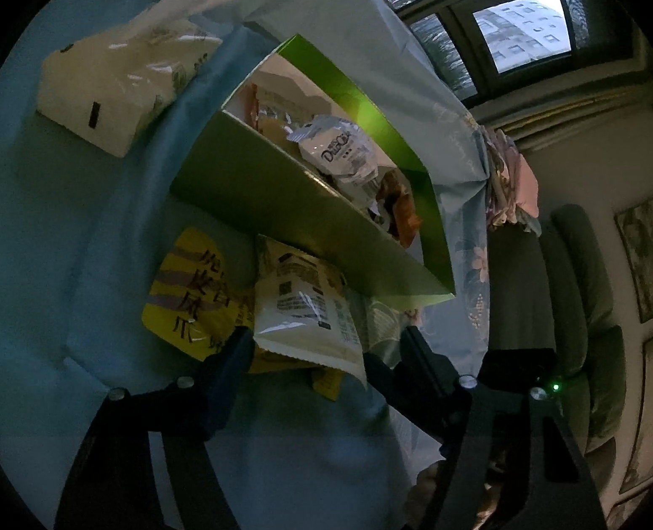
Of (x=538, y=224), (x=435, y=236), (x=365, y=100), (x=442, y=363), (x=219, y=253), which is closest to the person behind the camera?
(x=442, y=363)

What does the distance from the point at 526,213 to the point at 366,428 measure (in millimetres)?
899

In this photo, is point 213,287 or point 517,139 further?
point 517,139

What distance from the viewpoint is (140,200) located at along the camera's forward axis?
11.7cm

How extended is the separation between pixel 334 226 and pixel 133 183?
0.429ft

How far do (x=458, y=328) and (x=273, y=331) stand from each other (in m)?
0.469

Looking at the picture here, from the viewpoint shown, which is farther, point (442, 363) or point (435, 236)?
point (435, 236)

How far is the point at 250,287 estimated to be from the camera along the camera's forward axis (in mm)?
161

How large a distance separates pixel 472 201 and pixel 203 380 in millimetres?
790

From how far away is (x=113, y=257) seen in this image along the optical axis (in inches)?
3.91

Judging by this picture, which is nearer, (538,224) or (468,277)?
(468,277)

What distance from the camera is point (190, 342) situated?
10.6 centimetres

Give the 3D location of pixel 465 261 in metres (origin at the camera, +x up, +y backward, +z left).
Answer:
(0.011, -0.638, -0.381)

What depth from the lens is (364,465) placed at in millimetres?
172

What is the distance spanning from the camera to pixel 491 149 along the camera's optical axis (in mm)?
649

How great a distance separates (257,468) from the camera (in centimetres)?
11.4

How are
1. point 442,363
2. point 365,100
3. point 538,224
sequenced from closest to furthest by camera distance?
point 442,363
point 365,100
point 538,224

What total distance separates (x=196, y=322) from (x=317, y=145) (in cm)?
14.0

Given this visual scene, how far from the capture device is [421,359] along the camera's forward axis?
9.0cm

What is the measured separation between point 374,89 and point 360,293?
385 millimetres

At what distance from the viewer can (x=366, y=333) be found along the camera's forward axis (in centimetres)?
23.4

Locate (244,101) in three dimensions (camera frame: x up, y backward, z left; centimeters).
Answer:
(15.5, -20.1, 7.9)

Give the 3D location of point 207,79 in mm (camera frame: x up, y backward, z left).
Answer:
(158, -162, 103)
